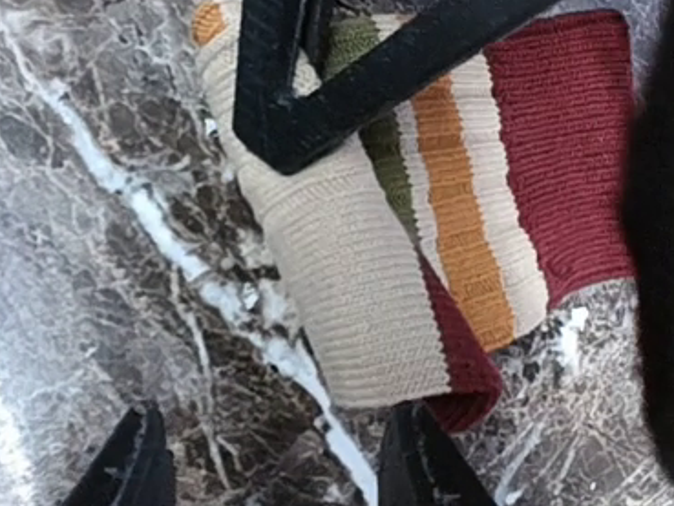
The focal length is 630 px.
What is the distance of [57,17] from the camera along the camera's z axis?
0.436 ft

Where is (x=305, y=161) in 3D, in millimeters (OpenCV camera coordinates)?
(-6, -18, 122)

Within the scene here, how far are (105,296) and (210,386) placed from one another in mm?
32

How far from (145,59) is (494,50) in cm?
8.7

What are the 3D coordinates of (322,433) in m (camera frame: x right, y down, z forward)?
(-0.003, 0.044, 0.148)

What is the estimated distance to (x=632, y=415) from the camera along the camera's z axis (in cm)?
17.9

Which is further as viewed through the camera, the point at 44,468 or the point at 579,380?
the point at 579,380

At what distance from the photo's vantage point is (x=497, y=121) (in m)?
0.154

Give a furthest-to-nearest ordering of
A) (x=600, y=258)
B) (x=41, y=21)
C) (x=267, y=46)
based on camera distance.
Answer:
(x=600, y=258) → (x=41, y=21) → (x=267, y=46)

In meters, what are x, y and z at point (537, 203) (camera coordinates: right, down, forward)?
(0.052, -0.012, 0.157)

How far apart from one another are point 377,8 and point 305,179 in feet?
0.209

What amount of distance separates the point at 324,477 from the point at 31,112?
0.112 metres

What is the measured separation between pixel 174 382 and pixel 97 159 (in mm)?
54

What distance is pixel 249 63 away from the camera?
114 mm

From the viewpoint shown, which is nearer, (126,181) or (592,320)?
(126,181)

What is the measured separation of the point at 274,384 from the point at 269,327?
14 mm

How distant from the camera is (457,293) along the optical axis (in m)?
0.148

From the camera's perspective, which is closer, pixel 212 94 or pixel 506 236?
pixel 212 94

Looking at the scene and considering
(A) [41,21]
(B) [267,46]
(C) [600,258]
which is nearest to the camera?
(B) [267,46]

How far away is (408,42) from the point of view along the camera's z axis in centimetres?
9.6

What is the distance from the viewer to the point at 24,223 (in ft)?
0.423

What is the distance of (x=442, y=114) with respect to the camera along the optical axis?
5.79 inches

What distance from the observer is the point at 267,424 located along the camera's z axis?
0.472 feet
